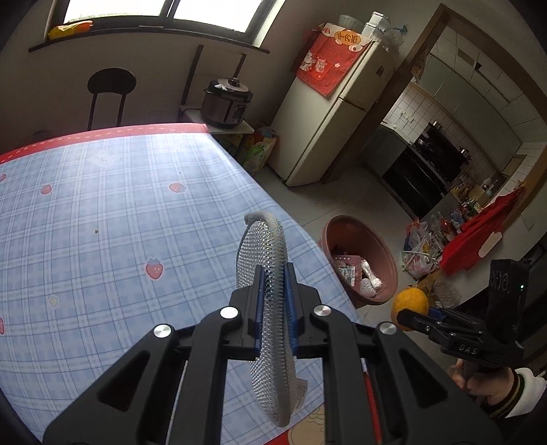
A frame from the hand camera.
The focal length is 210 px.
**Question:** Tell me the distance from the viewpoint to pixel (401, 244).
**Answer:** Its depth is about 215.4 cm.

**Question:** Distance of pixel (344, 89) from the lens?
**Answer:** Its depth is about 117.6 cm.

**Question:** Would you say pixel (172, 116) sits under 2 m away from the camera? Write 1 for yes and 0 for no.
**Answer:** 1

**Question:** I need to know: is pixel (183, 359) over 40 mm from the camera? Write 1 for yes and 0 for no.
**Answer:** 1

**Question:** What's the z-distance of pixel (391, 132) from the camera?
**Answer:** The camera is 262.9 cm from pixel (391, 132).

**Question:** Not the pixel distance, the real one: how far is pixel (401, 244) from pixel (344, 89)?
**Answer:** Straight line: 181.4 cm.

